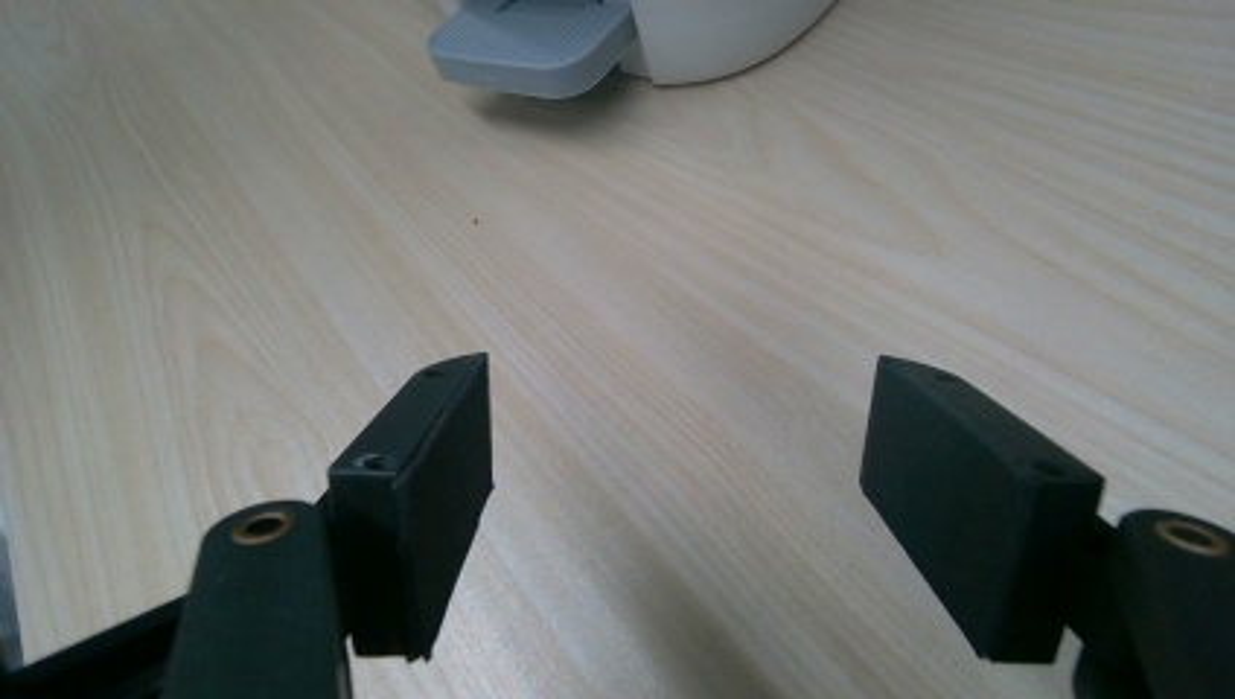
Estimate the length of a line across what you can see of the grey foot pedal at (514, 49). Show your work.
True size ≈ 6.7 cm
Edges: (429, 49), (627, 49)
Apparent size = 627 − 429 = 198 px
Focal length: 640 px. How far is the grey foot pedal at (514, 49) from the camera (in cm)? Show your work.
Distance = focal length × true size / apparent size = 640 × 6.7 / 198 = 21.7 cm
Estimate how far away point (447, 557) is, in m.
0.080
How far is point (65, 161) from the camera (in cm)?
29.1
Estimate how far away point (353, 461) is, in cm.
7.0
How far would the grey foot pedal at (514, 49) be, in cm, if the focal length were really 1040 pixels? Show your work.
Distance = focal length × true size / apparent size = 1040 × 6.7 / 198 = 35.2 cm
